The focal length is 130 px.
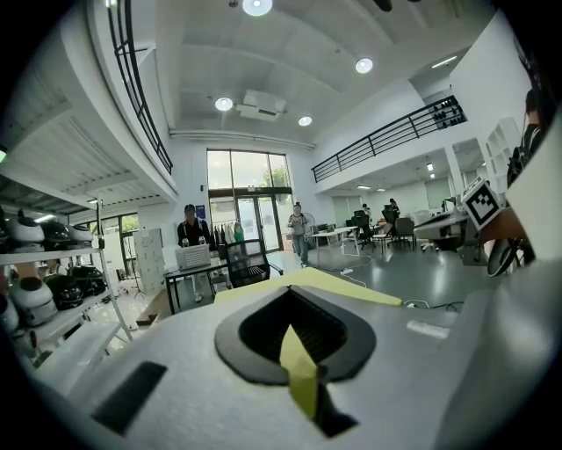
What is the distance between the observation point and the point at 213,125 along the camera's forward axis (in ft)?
12.790

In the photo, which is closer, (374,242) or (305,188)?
(374,242)

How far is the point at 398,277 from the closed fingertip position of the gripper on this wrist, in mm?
2488

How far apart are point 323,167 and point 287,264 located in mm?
4357

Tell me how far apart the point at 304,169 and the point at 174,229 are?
18.601 feet

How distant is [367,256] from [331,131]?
522.3 cm

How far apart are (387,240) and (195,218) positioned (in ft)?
16.288

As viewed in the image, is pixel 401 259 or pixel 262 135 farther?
pixel 262 135

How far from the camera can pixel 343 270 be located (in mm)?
2335

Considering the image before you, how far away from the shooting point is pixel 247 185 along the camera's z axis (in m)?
4.815

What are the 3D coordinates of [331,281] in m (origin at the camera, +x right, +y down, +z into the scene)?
(0.257, 0.332, 0.690)

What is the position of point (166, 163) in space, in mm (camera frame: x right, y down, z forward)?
(-3509, -1760, 2946)

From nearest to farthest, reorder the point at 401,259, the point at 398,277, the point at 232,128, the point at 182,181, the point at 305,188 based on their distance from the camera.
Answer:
the point at 398,277, the point at 401,259, the point at 182,181, the point at 232,128, the point at 305,188

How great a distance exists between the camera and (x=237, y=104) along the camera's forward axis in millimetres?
3213

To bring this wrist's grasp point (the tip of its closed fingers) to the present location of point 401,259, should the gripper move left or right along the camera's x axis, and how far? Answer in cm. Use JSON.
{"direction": "right", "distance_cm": 236.1}

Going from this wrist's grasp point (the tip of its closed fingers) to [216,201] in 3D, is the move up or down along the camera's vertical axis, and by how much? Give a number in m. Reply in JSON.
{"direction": "up", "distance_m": 0.771}

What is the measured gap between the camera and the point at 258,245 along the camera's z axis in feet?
5.292

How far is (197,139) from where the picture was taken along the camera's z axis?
3606 mm

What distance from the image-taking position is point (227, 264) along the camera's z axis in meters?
1.376

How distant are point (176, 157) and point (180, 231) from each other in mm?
3427

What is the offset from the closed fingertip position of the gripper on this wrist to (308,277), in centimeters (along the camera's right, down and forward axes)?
(14.0, 29.7, 70.2)

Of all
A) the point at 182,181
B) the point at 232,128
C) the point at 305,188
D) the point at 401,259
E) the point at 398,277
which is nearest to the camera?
the point at 398,277

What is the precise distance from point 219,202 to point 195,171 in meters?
1.330

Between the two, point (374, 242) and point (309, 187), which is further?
point (309, 187)

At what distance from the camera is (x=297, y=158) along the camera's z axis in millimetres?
5868

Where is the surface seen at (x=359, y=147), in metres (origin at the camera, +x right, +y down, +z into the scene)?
(2.580, -2.639, 3.937)

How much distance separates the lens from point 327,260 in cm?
322.9
